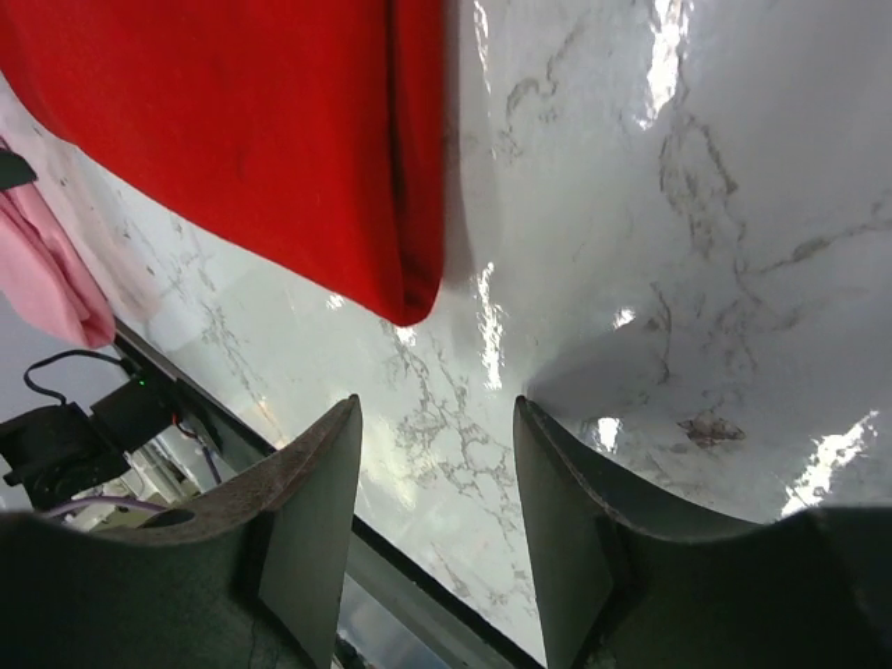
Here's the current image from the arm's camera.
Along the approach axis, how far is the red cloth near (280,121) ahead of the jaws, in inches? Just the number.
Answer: 1.2
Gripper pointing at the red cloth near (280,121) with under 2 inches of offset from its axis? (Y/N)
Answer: N
